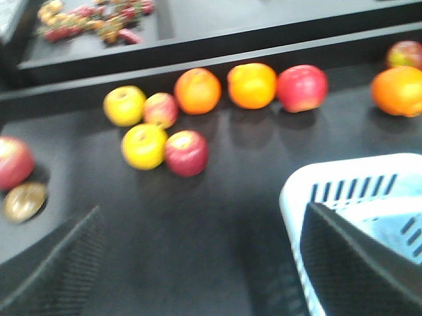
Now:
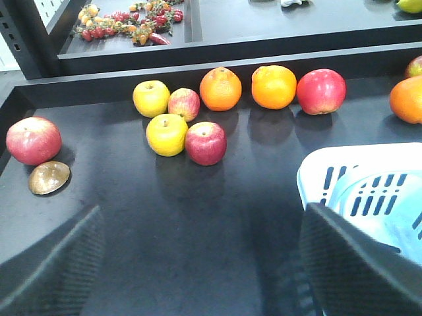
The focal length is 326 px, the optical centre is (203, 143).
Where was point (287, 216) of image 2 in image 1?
[274, 226]
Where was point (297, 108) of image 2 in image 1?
[278, 106]
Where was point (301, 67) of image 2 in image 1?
[280, 62]
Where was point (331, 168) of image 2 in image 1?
[316, 185]
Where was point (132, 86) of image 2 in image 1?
[104, 93]
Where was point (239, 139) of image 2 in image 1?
[220, 144]
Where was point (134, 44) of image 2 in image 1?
[104, 42]
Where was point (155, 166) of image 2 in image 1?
[135, 181]
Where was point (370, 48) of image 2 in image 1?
[349, 36]
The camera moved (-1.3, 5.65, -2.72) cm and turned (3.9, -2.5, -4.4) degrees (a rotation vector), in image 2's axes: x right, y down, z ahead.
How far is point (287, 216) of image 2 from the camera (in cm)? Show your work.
In image 1: (274, 226)
Lens distortion: small
Corrected for the turn = (274, 226) rotated by (-3.9, 2.5, 4.4) degrees = (283, 257)
Shift in y = 257 - 216 = 41 px
Pixels from centre = 257 - 143 = 114 px
Depth = (focal length * move down - pixels from centre * move ahead) / shift = (326 * 5.65 - 114 * (-2.72)) / 41 = (1841.9 - (-310.08)) / 41 = 2151.98 / 41 = 52.5 cm
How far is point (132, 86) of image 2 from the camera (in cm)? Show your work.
In image 1: (104, 93)
Lens distortion: small
Corrected for the turn = (104, 93) rotated by (-3.9, 2.5, 4.4) degrees = (123, 109)
Shift in y = 109 - 86 = 23 px
Pixels from centre = 109 - 143 = -34 px
Depth = (focal length * move down - pixels from centre * move ahead) / shift = (326 * 5.65 - (-34) * (-2.72)) / 23 = (1841.9 - 92.48) / 23 = 1749.42 / 23 = 76.1 cm
